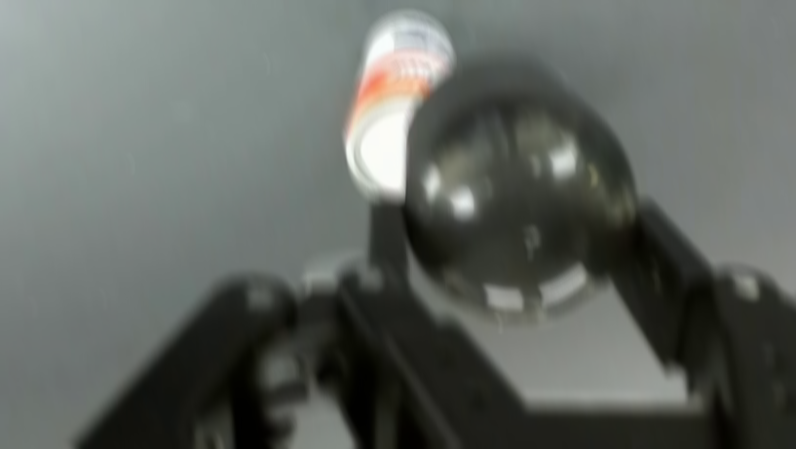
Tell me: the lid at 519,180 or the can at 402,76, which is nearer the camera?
lid

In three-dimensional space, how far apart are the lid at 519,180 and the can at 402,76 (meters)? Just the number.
0.167

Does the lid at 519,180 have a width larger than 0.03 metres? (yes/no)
Yes.

